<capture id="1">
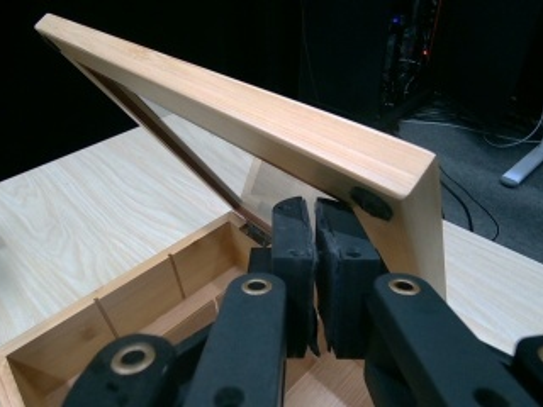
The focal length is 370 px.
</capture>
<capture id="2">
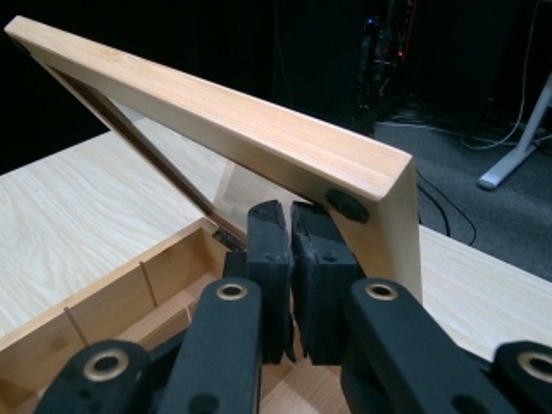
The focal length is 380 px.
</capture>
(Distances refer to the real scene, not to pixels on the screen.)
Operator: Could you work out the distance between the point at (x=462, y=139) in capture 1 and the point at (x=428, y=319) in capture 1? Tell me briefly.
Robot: Best guess: 2.09 m.
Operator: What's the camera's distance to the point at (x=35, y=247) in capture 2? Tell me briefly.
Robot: 0.45 m from the camera.
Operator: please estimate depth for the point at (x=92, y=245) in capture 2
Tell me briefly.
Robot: Depth: 0.45 m.
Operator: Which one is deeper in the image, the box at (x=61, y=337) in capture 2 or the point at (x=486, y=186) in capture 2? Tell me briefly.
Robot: The more distant is the point at (x=486, y=186) in capture 2.
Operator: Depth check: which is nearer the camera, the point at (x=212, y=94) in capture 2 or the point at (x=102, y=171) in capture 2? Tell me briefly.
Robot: The point at (x=212, y=94) in capture 2, it seems.
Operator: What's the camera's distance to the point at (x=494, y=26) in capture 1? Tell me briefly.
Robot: Close to 1.72 m.
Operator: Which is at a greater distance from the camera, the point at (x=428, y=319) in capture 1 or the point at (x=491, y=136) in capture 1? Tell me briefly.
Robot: That would be the point at (x=491, y=136) in capture 1.
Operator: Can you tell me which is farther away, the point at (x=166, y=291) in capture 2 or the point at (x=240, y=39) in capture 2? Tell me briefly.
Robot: Looks like the point at (x=240, y=39) in capture 2.
